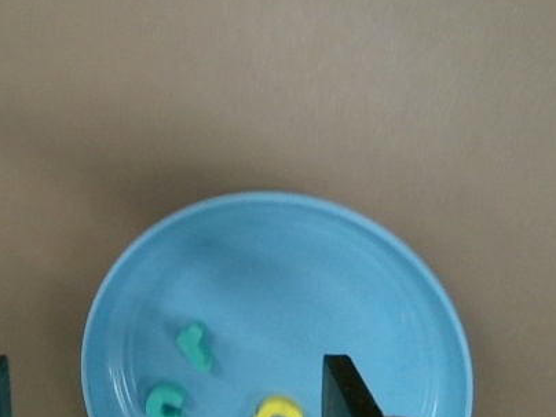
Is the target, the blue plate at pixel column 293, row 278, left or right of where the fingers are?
right

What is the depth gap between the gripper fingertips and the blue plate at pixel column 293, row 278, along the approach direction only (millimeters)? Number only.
117

